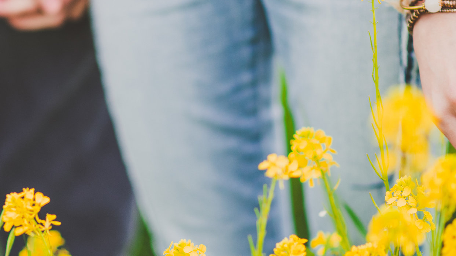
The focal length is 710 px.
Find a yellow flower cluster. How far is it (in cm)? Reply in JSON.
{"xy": [408, 128], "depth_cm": 45.1}
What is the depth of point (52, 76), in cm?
92.3
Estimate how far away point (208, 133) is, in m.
0.79
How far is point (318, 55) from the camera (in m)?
0.65
